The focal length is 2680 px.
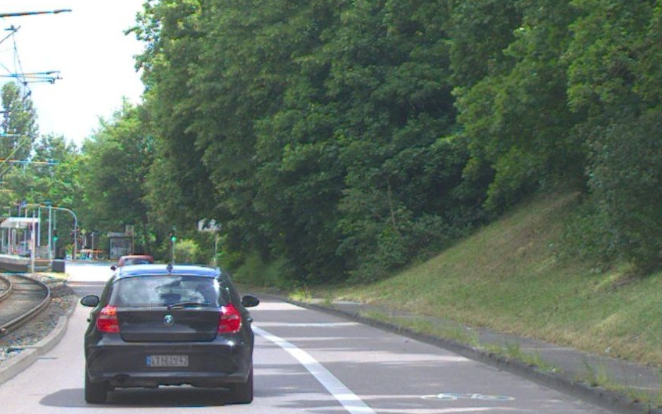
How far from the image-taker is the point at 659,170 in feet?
150

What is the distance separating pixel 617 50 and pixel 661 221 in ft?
9.91

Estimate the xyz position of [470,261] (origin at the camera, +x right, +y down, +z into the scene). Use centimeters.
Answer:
(405, 156, 7773)

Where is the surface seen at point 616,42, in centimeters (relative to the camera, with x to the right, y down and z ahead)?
(496, -284, 4686)

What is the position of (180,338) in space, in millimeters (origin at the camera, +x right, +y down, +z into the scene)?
(-1461, 1265, 25955)

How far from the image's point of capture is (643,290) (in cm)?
4601

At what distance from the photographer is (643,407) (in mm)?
25505

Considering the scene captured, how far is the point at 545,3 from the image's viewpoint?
63.7 meters

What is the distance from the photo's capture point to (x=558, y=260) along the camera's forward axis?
64316 mm

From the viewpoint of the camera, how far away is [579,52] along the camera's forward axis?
55.9m

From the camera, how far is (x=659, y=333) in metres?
36.8

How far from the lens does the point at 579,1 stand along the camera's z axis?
53978 mm

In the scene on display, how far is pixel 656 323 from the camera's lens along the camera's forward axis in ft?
124

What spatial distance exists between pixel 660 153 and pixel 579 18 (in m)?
8.19
